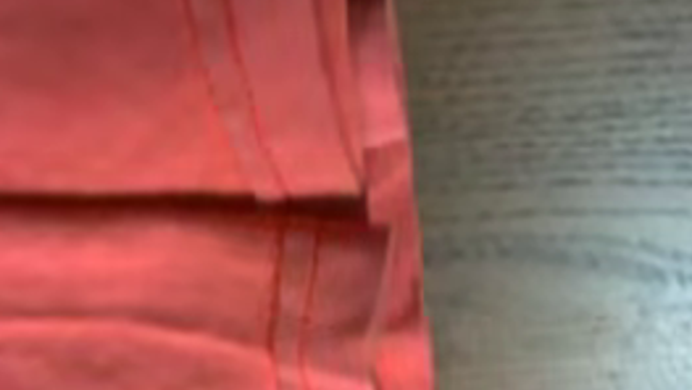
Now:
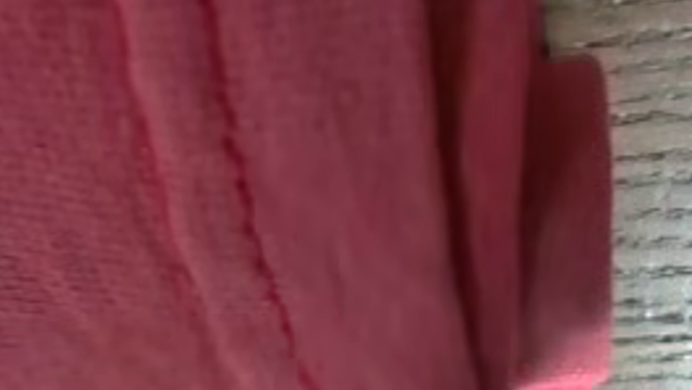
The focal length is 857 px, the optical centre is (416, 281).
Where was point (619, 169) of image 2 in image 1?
[417, 44]
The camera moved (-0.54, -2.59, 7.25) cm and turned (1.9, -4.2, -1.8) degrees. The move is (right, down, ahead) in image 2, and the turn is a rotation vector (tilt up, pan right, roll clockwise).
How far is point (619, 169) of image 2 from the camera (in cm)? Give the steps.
Same point in image 1: (417, 44)
Lens distortion: small
Without the rotation = (417, 44) rotated by (-1.9, 4.2, 1.8) degrees = (487, 75)
Shift in x = 487 − 619 = -132 px
Pixels from centre = 487 − 416 = 71 px
Depth = (focal length × move right − pixels from centre × move ahead) / shift = (857 × (-0.54) − 71 × 7.25) / (-132) = (-462.78 − 514.75) / (-132) = -977.53 / (-132) = 7.4 cm
